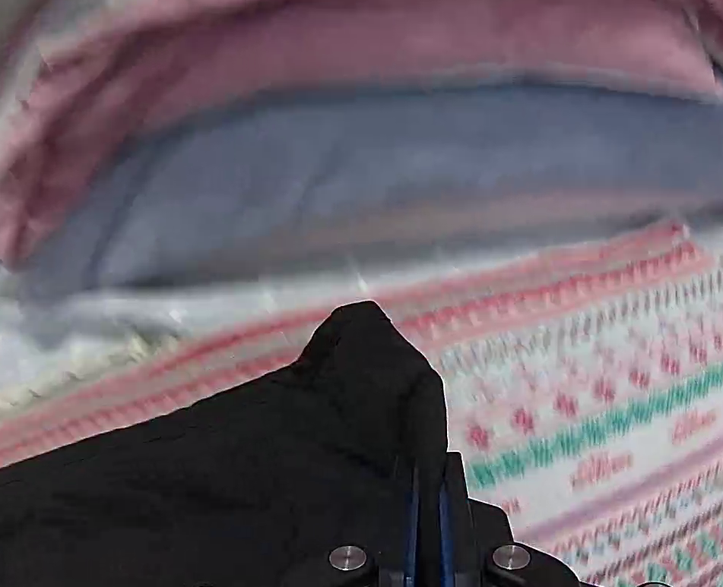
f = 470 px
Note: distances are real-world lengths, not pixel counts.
The segment joining pixel (339, 73) and pixel (125, 382) has a length of 26.0 cm.
In this image, the depth of pixel (339, 73) is roughly 30.1 cm.
Given pixel (125, 382) and pixel (673, 376), the farther one from the lens is pixel (125, 382).
From the viewpoint of this photo, pixel (603, 78) is 30.5 cm away.
